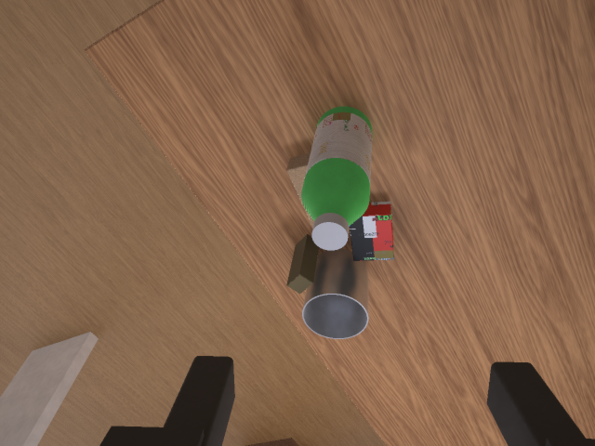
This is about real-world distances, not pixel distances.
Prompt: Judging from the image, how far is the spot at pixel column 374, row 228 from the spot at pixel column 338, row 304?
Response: 141 mm

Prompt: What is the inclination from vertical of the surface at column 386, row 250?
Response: 90°

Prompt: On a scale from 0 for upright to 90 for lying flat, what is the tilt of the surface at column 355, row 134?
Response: 0°

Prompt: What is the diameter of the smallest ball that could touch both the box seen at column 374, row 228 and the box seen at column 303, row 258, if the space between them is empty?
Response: 45 mm

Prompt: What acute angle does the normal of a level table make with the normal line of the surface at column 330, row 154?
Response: 90°

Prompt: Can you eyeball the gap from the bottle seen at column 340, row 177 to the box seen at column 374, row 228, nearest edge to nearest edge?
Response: 65 mm

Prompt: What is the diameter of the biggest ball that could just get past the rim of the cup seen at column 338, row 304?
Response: 79 mm

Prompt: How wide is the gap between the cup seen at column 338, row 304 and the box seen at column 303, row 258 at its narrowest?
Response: 10 mm

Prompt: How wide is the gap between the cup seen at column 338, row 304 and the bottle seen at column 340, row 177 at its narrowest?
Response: 136 mm

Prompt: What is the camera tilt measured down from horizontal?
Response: 52°

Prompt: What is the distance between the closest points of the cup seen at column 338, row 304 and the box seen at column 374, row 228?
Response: 6 mm

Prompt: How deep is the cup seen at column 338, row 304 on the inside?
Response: 85 mm

